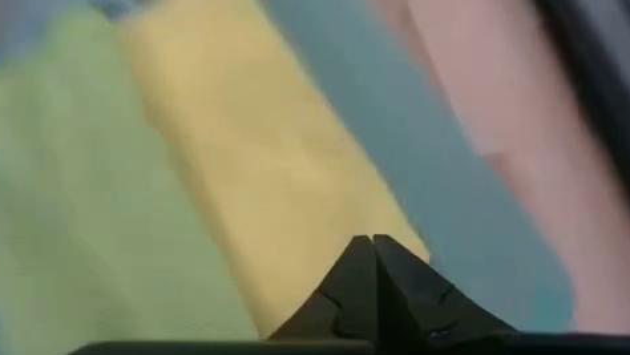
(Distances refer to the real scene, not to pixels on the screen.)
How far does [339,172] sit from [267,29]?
71mm

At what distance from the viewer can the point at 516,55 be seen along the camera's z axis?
11.48 inches

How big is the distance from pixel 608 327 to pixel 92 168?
269 mm

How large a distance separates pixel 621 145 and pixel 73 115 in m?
0.307

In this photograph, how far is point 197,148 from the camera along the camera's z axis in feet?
0.530

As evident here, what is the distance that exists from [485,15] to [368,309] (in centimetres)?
29.0

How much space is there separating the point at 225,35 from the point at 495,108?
0.178 metres

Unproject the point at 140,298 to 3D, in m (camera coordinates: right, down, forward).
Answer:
(-0.057, 0.039, 0.141)

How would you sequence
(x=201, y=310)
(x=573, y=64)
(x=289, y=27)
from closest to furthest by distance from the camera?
1. (x=201, y=310)
2. (x=289, y=27)
3. (x=573, y=64)

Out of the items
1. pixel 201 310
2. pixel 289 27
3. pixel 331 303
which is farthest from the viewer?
pixel 289 27

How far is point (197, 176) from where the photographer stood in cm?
15.7

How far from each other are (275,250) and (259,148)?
0.133ft

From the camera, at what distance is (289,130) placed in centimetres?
17.5

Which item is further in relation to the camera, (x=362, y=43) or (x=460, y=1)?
(x=460, y=1)

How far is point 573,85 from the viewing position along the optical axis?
29.3 centimetres

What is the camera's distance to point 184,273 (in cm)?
14.0

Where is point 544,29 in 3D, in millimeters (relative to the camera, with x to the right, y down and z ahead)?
(164, -106, 305)

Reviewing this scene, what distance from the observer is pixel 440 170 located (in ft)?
0.793

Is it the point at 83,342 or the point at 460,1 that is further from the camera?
the point at 460,1

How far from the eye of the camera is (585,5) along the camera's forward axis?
12.30 inches

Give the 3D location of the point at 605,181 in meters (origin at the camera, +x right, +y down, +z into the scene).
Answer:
(0.185, 0.003, 0.269)

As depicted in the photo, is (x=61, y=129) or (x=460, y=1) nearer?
(x=61, y=129)

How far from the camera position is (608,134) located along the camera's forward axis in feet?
0.917
